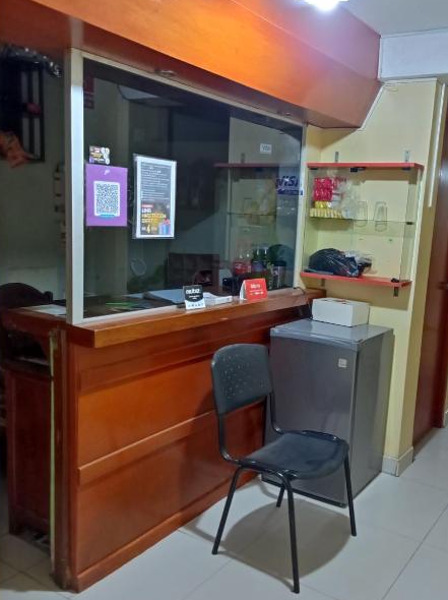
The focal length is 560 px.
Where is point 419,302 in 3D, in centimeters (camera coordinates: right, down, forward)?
(117, 2, 330)

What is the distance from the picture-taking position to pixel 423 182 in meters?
3.13

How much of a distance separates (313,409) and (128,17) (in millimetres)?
2089

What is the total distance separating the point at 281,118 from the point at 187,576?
2.38 meters

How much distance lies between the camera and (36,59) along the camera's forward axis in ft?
10.5

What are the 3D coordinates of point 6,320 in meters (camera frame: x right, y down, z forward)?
(-0.91, 0.09, 2.38)

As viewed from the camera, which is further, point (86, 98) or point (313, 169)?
point (313, 169)

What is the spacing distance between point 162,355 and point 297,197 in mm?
1455

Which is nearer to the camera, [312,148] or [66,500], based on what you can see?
[66,500]

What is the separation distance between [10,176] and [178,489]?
212 centimetres

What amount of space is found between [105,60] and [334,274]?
179 cm

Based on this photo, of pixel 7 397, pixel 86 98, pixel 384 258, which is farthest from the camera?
pixel 384 258

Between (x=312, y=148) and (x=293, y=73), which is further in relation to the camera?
(x=312, y=148)

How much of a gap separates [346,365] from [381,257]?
0.80 metres

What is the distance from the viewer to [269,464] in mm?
2339

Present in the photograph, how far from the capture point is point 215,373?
8.10 feet

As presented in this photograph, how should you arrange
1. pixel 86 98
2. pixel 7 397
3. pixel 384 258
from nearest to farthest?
pixel 86 98, pixel 7 397, pixel 384 258

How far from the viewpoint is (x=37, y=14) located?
1661 mm

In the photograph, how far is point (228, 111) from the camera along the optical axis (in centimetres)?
289

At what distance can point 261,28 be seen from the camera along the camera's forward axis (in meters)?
2.27

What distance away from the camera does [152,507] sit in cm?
254

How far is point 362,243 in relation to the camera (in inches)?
133

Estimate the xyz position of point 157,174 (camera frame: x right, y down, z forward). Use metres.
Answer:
(-0.29, -0.55, 2.49)
